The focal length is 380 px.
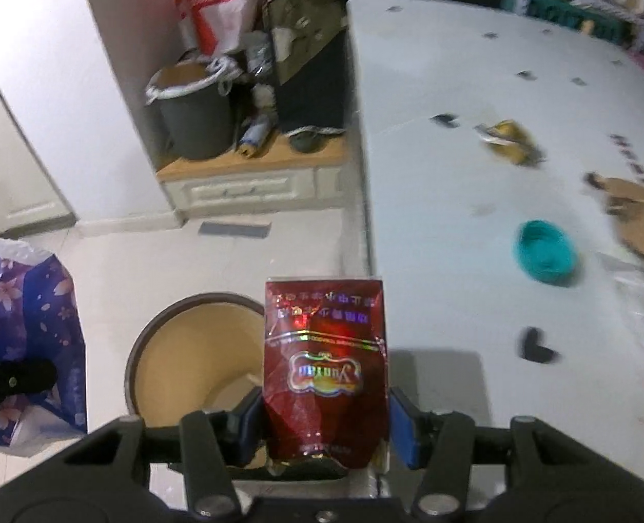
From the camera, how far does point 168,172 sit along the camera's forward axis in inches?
44.50

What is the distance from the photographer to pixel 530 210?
0.30 metres

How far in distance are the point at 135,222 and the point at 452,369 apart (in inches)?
52.18

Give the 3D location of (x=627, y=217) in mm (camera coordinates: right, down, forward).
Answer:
(271, -48, 261)

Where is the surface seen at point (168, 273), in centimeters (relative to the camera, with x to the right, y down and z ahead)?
(-50.8, 3.0, 119.9)

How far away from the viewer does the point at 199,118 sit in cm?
101.1

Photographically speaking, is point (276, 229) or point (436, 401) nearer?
point (436, 401)

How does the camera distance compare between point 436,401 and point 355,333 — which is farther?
point 436,401

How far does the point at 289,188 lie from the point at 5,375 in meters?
1.11

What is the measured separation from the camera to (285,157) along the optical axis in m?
1.12

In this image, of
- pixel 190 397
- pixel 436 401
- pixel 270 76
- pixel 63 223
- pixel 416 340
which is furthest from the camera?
pixel 63 223

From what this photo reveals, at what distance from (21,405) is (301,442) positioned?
17.3 cm

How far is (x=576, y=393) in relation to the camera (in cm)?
20.2

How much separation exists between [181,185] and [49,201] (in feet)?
1.98

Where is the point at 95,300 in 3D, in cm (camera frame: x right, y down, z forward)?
(-78.5, 11.5, 115.7)

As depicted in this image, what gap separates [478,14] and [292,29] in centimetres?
46.7

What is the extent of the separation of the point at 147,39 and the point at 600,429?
1331mm

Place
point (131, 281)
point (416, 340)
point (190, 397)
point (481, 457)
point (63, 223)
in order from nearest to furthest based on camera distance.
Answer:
1. point (481, 457)
2. point (416, 340)
3. point (190, 397)
4. point (131, 281)
5. point (63, 223)

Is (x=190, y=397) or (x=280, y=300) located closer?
(x=280, y=300)

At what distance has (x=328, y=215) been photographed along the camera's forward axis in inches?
50.90

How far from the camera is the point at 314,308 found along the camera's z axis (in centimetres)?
14.8

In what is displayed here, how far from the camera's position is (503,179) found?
32.0 cm

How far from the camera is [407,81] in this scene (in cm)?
42.9
